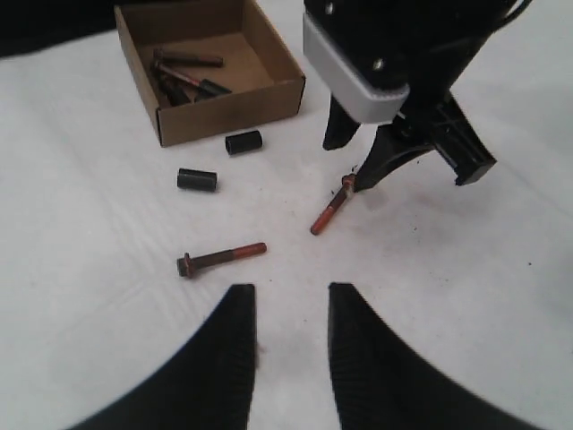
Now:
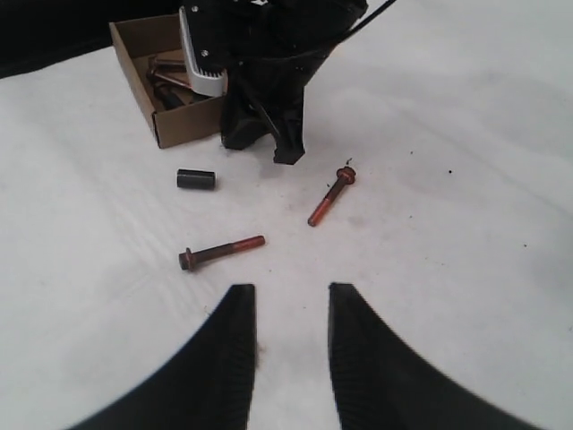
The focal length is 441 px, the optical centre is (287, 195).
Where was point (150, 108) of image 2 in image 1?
[154, 104]
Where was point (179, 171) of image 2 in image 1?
[180, 171]
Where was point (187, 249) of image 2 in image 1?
[186, 254]
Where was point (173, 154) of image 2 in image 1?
[175, 153]
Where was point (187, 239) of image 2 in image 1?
[186, 244]
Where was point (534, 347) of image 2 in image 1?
[535, 371]
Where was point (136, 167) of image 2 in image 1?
[136, 164]
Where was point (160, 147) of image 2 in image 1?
[162, 145]
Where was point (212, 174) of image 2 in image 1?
[214, 175]
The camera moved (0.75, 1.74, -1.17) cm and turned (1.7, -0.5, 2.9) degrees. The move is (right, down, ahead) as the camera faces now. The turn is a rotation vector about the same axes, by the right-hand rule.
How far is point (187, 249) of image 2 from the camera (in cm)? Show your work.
Match in image 1: (186, 254)
Lens distortion: small
With the camera's turn undone = (186, 254) rotated by (-1.7, 0.5, -2.9) degrees = (193, 272)
Disparity in y = 272 - 249 = 23 px
Pixels from centre = 272 - 195 = 77 px
Depth = (focal length * move down - pixels from centre * move ahead) / disparity = (441 * 1.74 - 77 * (-1.17)) / 23 = (767.34 - (-90.09)) / 23 = 857.43 / 23 = 37.3 cm
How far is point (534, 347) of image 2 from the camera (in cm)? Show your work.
Match in image 1: (535, 371)
Lens distortion: small
With the camera's turn undone = (535, 371) rotated by (-1.7, 0.5, -2.9) degrees = (552, 374)
Disparity in y = 374 - 347 = 27 px
Pixels from centre = 374 - 195 = 179 px
Depth = (focal length * move down - pixels from centre * move ahead) / disparity = (441 * 1.74 - 179 * (-1.17)) / 27 = (767.34 - (-209.43)) / 27 = 976.77 / 27 = 36.2 cm
